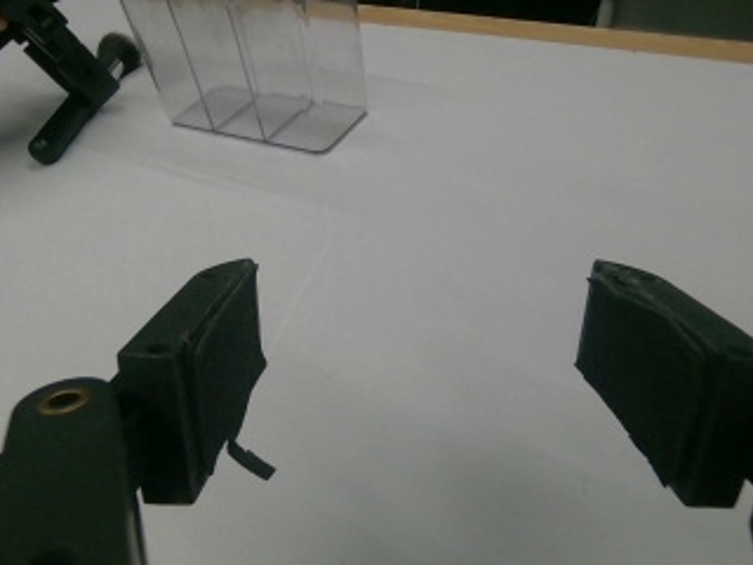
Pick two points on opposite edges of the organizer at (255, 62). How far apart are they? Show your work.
Physical span ≈ 13.0 cm
Opposite edges: (154, 76), (363, 76)
Span in the image = 363 − 154 = 209 px
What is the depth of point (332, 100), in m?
0.287
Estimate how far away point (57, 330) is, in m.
0.220
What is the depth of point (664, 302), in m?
0.082
